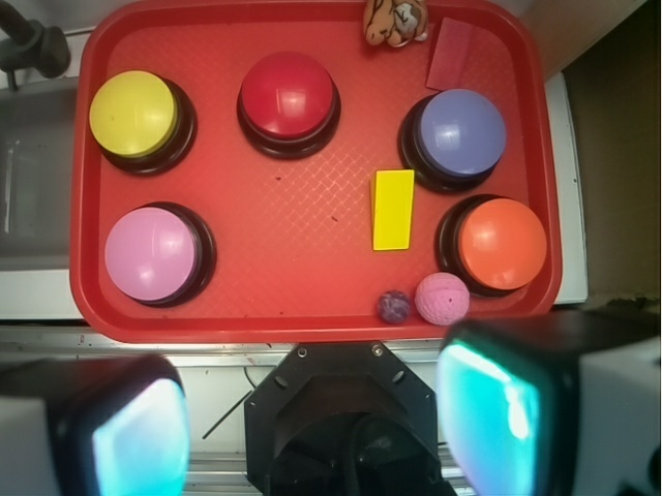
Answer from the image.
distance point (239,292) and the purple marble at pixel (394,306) 4.9 inches
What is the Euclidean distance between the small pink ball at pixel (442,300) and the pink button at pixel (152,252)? 8.4 inches
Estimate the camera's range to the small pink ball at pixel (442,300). 9.8 inches
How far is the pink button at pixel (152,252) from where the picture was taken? 9.6 inches
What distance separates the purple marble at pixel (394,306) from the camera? 10.3 inches
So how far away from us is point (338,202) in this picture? 11.3 inches
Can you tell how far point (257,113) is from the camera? 10.1 inches
